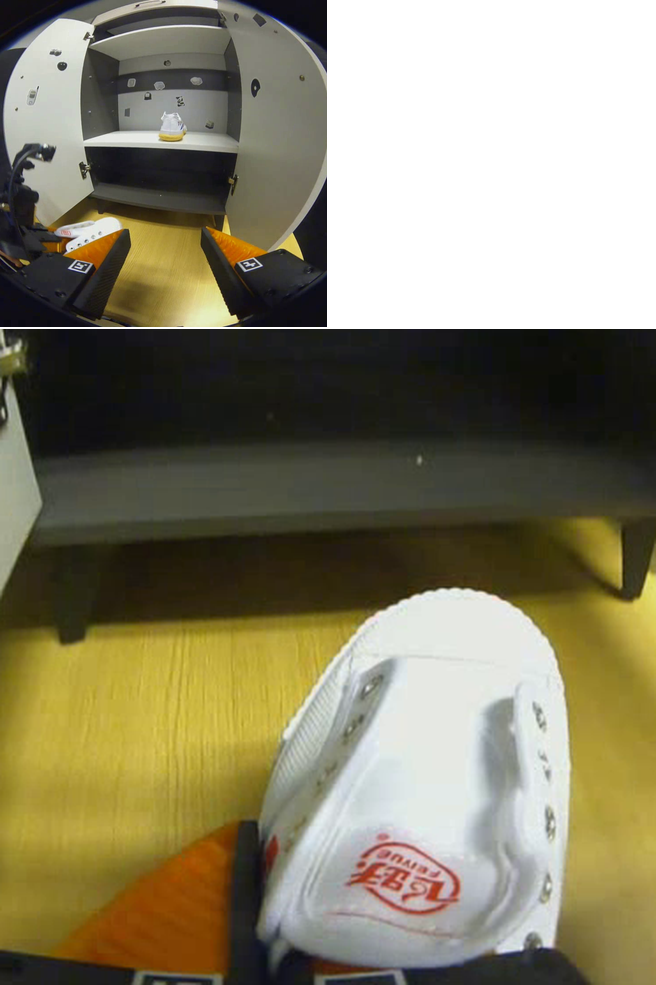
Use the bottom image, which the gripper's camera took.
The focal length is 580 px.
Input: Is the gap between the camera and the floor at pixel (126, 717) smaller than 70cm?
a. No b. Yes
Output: b. Yes
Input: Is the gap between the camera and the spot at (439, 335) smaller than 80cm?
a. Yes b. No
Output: a. Yes
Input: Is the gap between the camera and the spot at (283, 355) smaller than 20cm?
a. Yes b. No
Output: b. No
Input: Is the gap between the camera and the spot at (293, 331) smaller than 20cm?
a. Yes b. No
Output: b. No
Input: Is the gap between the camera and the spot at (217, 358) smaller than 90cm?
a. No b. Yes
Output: b. Yes
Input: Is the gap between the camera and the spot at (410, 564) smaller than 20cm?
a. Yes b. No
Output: b. No
